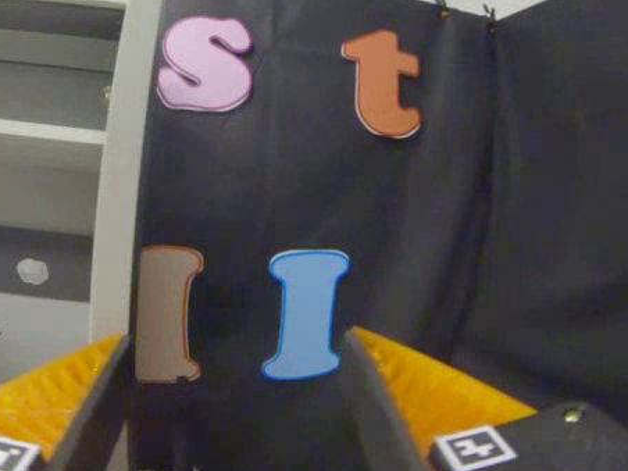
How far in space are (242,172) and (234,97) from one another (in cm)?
16.0

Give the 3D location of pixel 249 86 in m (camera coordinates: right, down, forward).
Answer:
(-0.117, -0.313, 0.782)

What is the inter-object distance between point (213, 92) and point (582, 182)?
2.353ft

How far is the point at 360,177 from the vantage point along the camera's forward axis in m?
0.83

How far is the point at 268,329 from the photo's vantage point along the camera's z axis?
0.79 metres

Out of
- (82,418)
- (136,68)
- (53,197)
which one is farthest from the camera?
(53,197)

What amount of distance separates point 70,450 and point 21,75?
69.6 centimetres

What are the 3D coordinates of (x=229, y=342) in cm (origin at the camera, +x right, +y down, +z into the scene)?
(-14.2, 22.2, 77.4)

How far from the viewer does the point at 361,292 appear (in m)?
0.83

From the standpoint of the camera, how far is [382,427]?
4.05 inches

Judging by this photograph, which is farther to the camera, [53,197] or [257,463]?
[257,463]

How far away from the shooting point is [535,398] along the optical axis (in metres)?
0.72

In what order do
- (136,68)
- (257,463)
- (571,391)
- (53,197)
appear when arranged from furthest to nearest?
(257,463)
(571,391)
(53,197)
(136,68)

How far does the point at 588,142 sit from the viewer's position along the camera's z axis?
0.71 metres

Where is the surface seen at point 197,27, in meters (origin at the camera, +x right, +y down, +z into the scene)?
(-0.216, -0.452, 0.748)

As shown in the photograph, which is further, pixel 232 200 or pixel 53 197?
pixel 232 200

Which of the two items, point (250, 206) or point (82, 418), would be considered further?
point (250, 206)

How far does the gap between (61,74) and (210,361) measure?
2.014 ft

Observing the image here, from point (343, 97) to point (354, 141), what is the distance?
98mm

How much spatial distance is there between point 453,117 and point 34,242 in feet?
2.72

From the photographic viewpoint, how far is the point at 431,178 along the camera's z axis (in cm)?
86.2

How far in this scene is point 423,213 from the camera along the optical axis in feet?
2.80

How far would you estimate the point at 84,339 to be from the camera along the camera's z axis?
61.2 centimetres
